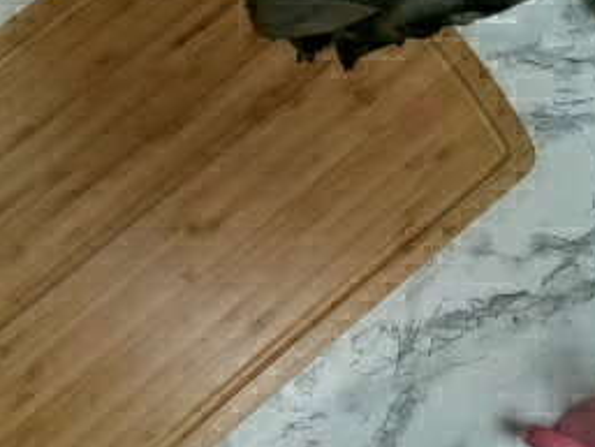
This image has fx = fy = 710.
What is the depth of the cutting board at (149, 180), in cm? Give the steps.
Actual span ≈ 29.6 cm
Opposite edges: (20, 12), (297, 372)
Apparent span = √((297 - 20)² + (372 - 12)²) = 454 px
Distance from the camera = focal length · actual span / apparent span = 710 · 29.6 / 454 = 46.3 cm
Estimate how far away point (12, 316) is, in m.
0.45
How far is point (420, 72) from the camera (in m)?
0.47
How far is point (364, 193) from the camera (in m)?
0.46
